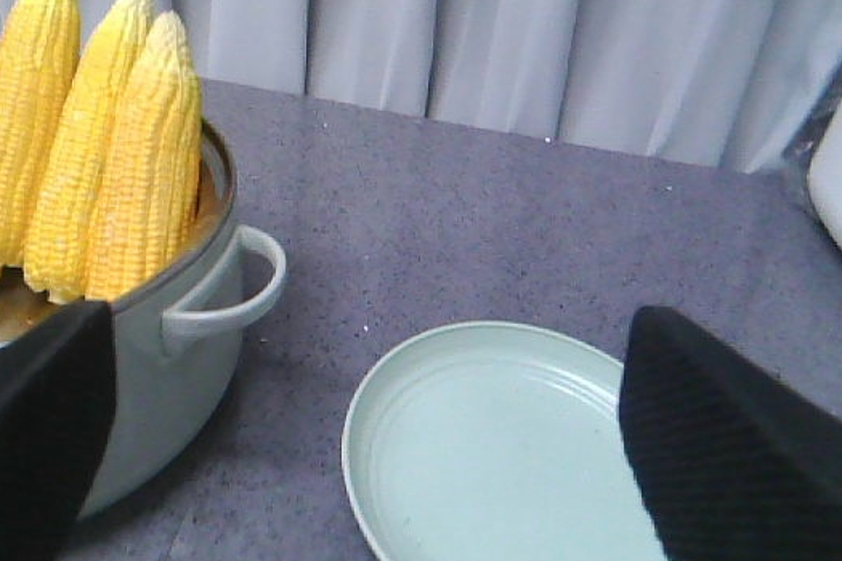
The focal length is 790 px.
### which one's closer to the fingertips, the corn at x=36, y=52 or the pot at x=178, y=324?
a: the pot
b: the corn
a

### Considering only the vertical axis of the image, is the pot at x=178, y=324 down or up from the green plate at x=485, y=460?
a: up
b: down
a

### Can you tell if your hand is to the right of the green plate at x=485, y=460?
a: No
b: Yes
a

